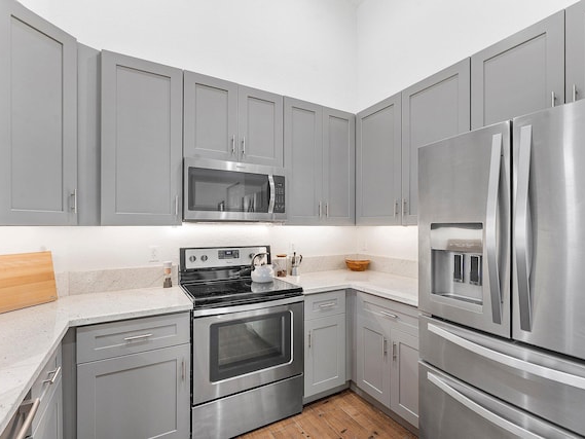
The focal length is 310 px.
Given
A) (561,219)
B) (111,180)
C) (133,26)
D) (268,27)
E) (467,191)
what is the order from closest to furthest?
(561,219)
(467,191)
(111,180)
(133,26)
(268,27)

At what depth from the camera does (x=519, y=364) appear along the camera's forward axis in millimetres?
1223

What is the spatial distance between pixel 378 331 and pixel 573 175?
1.55 metres

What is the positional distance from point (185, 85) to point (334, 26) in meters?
1.96

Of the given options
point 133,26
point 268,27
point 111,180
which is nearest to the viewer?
point 111,180

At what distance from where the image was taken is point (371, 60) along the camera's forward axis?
3215mm

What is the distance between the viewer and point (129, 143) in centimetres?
203

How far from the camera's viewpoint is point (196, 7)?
257 cm

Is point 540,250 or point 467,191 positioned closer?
point 540,250

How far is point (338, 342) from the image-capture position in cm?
248

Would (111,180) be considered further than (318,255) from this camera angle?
No

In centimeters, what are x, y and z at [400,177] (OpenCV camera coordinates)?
(85, -33, 243)

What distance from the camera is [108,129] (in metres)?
1.96

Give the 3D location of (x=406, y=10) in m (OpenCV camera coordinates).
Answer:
(1.04, -1.91, 2.83)

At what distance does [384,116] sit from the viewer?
262 cm

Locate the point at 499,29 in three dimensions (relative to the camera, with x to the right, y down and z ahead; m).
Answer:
(1.44, -1.32, 2.13)

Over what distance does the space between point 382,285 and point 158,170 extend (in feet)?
5.95

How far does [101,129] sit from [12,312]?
1108 mm

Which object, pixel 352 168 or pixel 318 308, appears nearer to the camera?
pixel 318 308

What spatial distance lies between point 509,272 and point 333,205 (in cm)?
170

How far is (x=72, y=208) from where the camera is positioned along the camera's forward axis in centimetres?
181

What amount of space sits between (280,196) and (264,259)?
57 centimetres

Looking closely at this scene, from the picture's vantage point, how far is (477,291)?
4.89 ft
